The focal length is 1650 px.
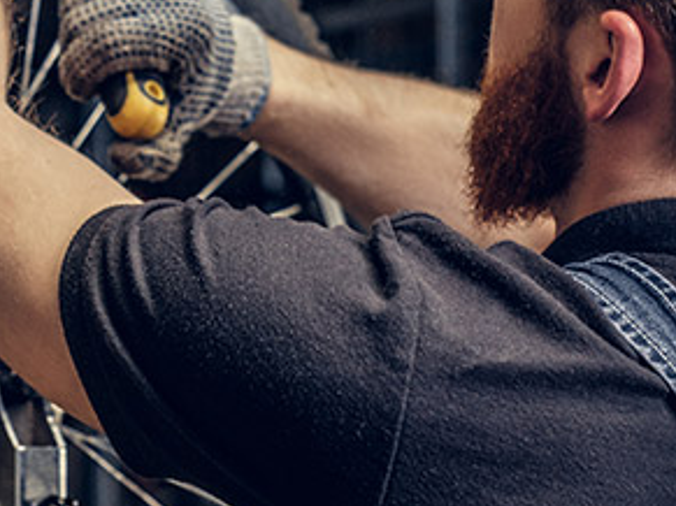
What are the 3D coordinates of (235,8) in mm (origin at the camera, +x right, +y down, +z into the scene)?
(-89, -214, 1437)

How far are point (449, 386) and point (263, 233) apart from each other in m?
0.12

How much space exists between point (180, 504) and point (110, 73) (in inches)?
94.7

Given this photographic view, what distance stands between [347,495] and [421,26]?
15.4 ft

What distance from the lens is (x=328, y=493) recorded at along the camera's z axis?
33.2 inches

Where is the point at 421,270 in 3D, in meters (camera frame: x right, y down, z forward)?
(0.04, 0.01, 0.88)

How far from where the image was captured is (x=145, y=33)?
1179 millimetres

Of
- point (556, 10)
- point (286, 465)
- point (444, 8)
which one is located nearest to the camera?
point (286, 465)

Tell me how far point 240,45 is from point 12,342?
0.46 metres

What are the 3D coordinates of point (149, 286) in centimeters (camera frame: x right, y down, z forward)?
(-10, 2, 84)

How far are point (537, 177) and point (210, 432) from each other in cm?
31

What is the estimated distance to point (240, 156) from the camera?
4.99 ft

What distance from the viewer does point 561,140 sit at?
1.05 metres

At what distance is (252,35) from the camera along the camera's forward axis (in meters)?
1.33

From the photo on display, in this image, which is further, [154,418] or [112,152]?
[112,152]

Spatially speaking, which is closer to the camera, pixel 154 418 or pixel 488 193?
pixel 154 418

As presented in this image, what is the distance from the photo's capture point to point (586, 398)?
87 centimetres

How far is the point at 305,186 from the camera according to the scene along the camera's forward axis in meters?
1.56

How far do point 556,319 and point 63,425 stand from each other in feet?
1.87

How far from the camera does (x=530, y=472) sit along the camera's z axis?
86cm

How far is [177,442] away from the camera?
86 cm

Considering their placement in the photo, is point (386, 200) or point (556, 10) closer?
point (556, 10)

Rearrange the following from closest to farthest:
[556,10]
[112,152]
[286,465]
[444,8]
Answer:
[286,465], [556,10], [112,152], [444,8]
